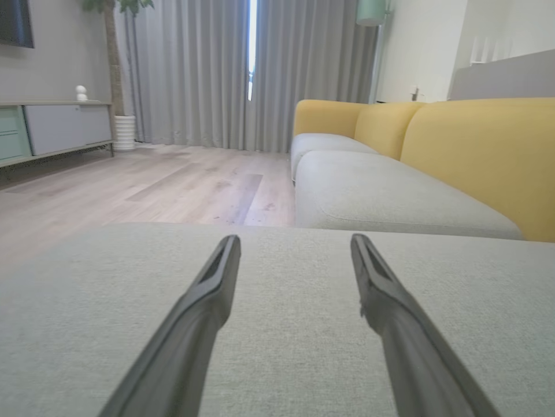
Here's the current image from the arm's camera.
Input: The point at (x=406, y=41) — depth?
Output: 242 centimetres
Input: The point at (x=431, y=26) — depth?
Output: 197 centimetres
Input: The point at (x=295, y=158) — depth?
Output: 189 centimetres
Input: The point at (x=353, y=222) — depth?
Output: 65 centimetres
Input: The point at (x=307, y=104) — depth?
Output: 277 centimetres
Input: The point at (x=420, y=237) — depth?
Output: 48 centimetres
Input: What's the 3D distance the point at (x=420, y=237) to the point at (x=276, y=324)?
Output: 34 centimetres
